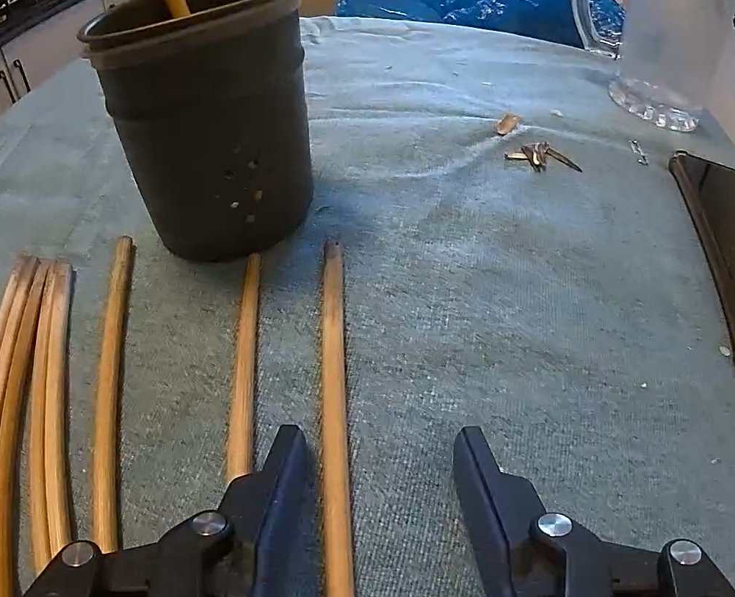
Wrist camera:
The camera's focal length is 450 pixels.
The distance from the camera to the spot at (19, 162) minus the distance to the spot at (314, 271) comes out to 0.09 m.
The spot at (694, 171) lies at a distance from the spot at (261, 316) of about 0.25 m.
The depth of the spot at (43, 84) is 0.39 m.
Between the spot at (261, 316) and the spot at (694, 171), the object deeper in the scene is the spot at (694, 171).
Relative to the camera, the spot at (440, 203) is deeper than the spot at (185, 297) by 0.03 m.
